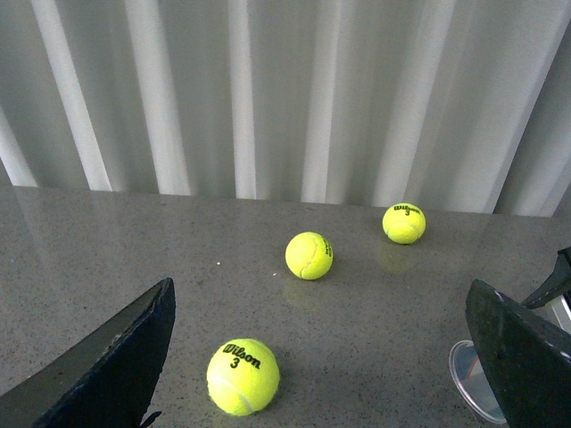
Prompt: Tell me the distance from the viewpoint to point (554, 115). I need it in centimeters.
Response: 61.3 centimeters

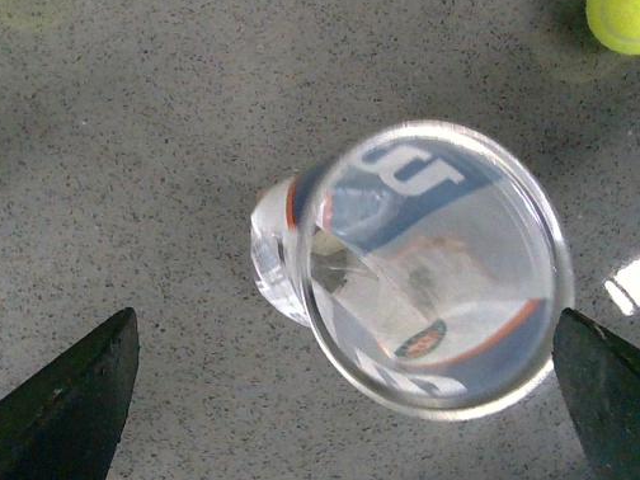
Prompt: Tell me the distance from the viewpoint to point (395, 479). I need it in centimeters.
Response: 34.5 centimeters

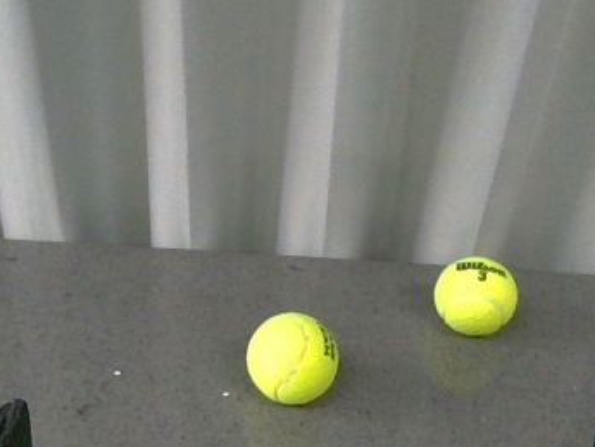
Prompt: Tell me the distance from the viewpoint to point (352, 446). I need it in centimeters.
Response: 47.1 centimeters

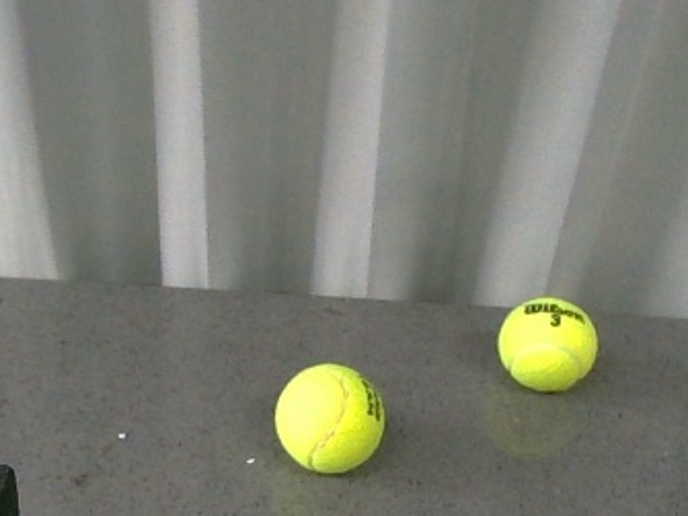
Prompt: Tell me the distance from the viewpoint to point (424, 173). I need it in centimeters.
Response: 68.3 centimeters

